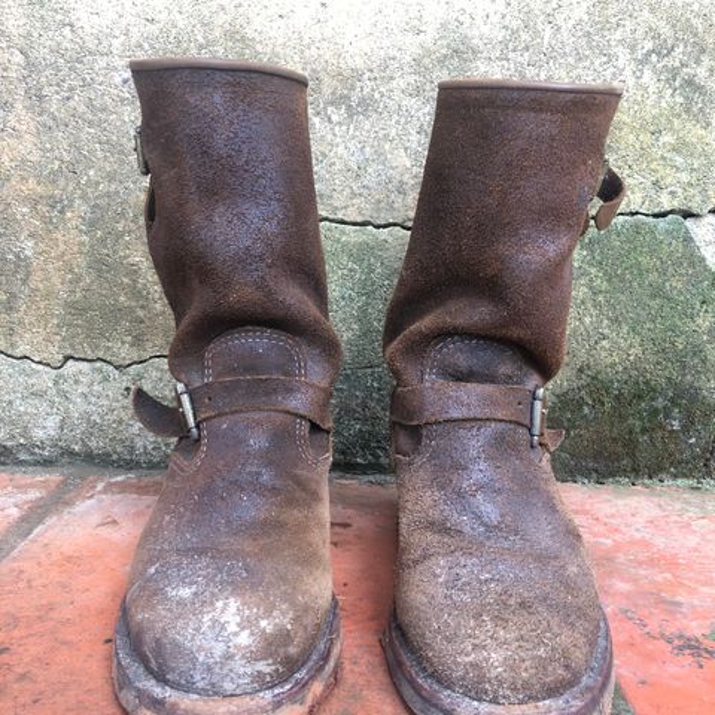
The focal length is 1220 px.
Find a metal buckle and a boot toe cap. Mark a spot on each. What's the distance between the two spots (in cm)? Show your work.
Metal buckle: at (538, 416), depth ≈ 74.9 cm
Boot toe cap: at (501, 627), depth ≈ 63.8 cm
Gap across the image ≈ 11.1 cm
Depth gap = 74.9 - 63.8 = 11.1 cm
Straight-line distance = sqrt(gap across the image^2 + depth gap^2) = sqrt(11.1^2 + 11.1^2) = 15.7 cm
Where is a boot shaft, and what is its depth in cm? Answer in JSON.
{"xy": [233, 206], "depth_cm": 71.8}
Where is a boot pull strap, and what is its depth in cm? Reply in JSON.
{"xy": [233, 402], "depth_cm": 72.9}
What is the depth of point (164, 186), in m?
0.724
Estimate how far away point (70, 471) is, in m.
0.955
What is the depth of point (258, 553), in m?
0.671
